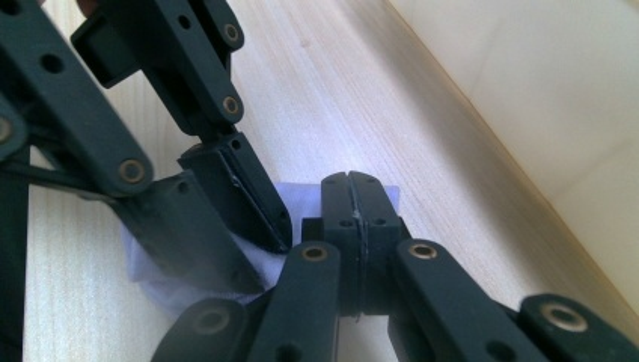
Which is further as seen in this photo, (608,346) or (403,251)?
(403,251)

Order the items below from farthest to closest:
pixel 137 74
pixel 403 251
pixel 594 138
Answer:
1. pixel 137 74
2. pixel 594 138
3. pixel 403 251

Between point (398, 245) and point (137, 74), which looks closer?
point (398, 245)

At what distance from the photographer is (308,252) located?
7.6cm

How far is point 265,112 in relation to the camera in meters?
0.164

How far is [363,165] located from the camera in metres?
0.146

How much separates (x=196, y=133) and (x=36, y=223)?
0.108 metres

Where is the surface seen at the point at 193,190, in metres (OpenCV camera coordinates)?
(-0.026, 0.002, 0.068)

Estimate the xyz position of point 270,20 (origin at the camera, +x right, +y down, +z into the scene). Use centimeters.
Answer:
(-3.0, -9.8, 20.0)

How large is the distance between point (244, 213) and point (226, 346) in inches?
1.46

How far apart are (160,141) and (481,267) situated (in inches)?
5.94

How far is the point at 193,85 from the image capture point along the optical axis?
0.075m

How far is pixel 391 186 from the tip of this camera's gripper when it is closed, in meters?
0.034

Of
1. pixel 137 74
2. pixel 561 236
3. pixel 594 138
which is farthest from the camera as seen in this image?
pixel 137 74

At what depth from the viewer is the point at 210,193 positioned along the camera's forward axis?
0.086 meters

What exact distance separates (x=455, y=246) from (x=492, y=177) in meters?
0.036

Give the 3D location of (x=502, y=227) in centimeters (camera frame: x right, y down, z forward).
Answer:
(7.3, 1.8, 12.9)

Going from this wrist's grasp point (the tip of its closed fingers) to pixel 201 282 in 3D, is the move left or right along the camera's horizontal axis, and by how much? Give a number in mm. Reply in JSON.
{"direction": "left", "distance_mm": 36}

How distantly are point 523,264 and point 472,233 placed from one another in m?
0.021

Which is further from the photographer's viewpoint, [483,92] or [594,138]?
[483,92]

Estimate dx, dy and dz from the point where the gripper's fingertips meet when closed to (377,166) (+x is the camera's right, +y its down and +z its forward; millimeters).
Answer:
(17, -13, 33)

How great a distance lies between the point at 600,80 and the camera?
91 millimetres

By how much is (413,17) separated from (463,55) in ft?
0.148

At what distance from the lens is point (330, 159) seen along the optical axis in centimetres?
14.9

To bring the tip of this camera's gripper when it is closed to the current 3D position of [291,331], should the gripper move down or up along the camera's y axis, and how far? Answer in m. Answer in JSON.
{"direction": "down", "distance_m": 0.018}

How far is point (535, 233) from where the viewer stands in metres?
0.127

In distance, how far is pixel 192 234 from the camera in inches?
2.67
